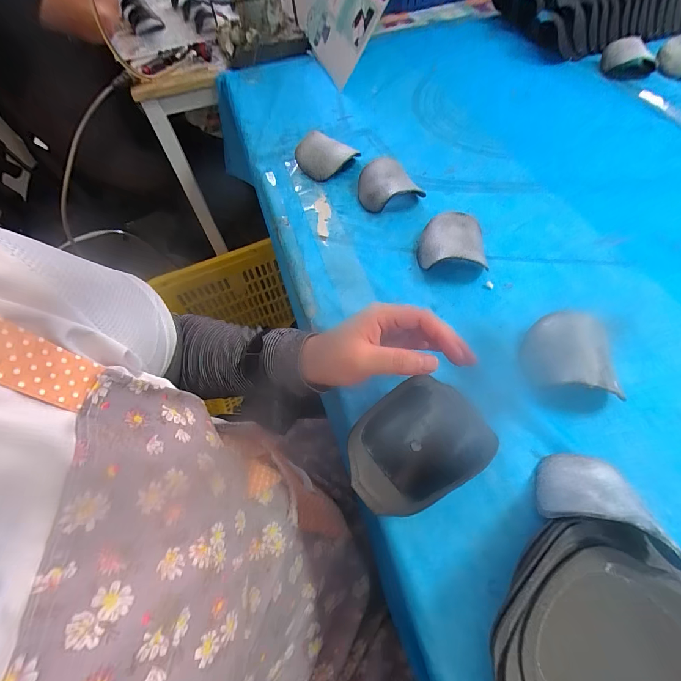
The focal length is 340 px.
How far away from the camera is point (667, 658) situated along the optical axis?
22.4 centimetres

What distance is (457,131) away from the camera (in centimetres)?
62.8

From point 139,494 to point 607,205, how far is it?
0.656 metres

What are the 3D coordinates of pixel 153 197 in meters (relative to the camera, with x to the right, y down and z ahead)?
(-0.564, -0.431, 1.033)

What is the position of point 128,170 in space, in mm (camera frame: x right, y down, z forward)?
(-598, -479, 967)

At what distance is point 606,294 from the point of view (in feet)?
1.381

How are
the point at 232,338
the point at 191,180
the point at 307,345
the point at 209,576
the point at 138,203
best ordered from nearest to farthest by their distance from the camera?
the point at 209,576 → the point at 307,345 → the point at 232,338 → the point at 191,180 → the point at 138,203

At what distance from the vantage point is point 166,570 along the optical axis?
0.700 ft

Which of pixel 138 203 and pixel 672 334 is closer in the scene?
pixel 672 334

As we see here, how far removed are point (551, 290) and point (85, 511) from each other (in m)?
0.494

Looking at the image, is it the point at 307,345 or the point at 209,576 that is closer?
the point at 209,576

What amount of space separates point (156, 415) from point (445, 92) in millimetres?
810

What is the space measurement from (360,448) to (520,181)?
49.6 cm

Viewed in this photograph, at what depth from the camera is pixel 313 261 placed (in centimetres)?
47.1

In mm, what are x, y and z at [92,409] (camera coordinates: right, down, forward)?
(-152, 42, 210)

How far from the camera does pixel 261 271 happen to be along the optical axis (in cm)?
109.5

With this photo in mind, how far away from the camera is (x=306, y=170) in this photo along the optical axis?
57.8 centimetres

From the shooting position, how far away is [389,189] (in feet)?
1.615

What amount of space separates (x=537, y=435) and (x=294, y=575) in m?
0.289

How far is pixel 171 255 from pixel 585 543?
51.79 inches

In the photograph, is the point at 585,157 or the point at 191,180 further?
the point at 191,180

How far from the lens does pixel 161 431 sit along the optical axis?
25.1 cm

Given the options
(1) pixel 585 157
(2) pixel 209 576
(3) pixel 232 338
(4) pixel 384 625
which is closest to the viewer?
(2) pixel 209 576
